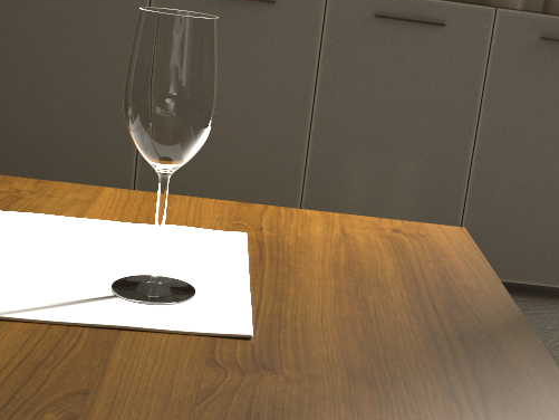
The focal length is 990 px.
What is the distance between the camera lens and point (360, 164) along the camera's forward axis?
346cm

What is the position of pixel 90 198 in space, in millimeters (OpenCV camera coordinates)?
(-209, -13, 1128)

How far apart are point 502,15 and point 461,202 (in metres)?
0.67

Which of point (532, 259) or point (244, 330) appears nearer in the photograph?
point (244, 330)

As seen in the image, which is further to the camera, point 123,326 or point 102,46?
point 102,46

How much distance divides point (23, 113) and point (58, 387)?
2.89 meters

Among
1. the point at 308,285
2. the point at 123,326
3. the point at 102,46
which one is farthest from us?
the point at 102,46

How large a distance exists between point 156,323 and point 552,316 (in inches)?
112

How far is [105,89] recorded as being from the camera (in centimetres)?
340

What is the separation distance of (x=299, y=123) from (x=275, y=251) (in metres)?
2.44

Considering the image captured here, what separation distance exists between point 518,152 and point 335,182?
2.16ft

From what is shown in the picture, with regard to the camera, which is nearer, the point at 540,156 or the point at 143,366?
the point at 143,366

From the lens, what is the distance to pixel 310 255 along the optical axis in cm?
101

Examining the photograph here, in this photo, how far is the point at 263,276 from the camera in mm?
924

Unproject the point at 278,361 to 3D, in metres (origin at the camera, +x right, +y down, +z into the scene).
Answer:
(0.00, 0.11, 0.73)

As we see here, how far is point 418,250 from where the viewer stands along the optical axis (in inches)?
42.1

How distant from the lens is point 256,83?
3.39m

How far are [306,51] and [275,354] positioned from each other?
8.86 ft

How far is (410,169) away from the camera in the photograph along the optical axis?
11.4ft

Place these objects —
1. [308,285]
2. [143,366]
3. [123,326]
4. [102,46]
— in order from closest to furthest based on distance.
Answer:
[143,366] < [123,326] < [308,285] < [102,46]

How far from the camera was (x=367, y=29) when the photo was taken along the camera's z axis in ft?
11.0

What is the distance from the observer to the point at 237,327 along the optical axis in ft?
2.56

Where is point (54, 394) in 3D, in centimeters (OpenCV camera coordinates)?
(-14, 12, 64)
